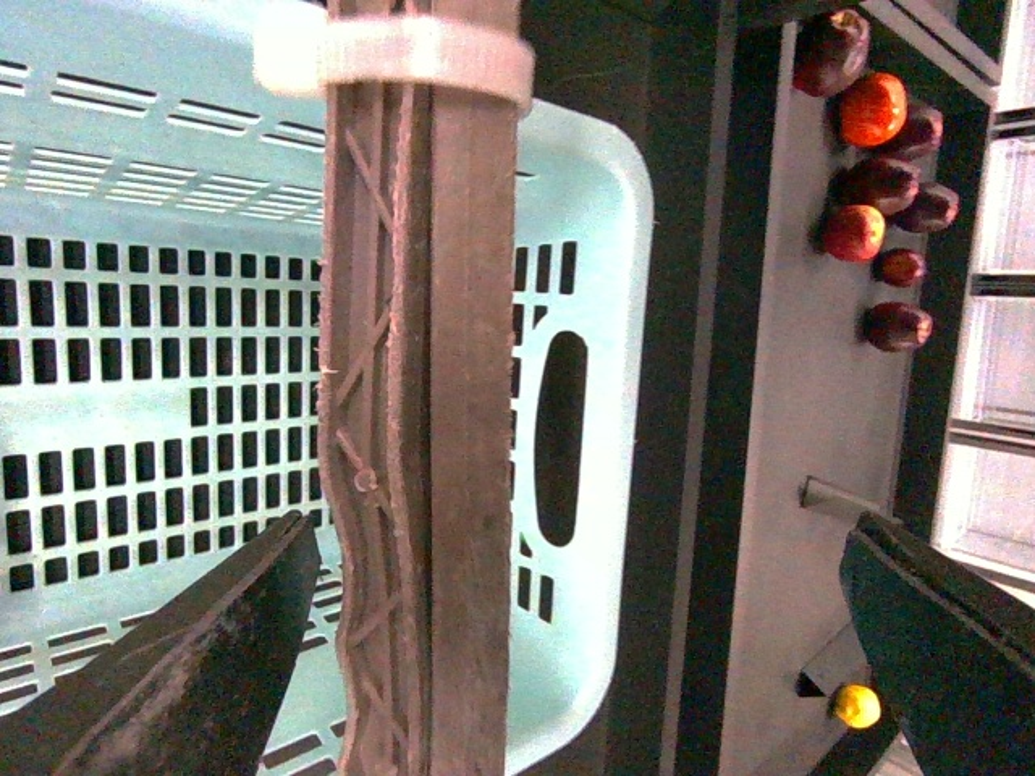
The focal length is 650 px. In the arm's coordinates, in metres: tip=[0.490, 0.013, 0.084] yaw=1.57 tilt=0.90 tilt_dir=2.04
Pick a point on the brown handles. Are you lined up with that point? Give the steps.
Brown handles: at (422, 421)
Going straight down, the gripper lands at: (45, 359)
Offset right in the picture ≈ -0.019 m (as if seen from straight overhead; perspective puts the point's pixel right of the landing spot)
Offset up in the picture ≈ 0.018 m (as if seen from straight overhead; perspective puts the point's pixel below the landing spot)
Picture right, in the arm's axes = (cos(yaw), sin(yaw)) = (cos(1.57), sin(1.57)) = (0.001, 1.000)
Picture up, in the arm's axes = (-sin(yaw), cos(yaw)) = (-1.000, 0.001)
Move = offset right × picture right + offset up × picture up = -0.019 × (0.001, 1.000) + 0.018 × (-1.000, 0.001) = (-0.018, -0.019) m
Target = tip + move = (0.490, 0.013) + (-0.018, -0.019) = (0.472, -0.006) m
Length of the move = √((-0.018)² + (-0.019)²) = 0.026 m
Lined up (within 0.02 m)? 0.026 ≥ 0.02, so no
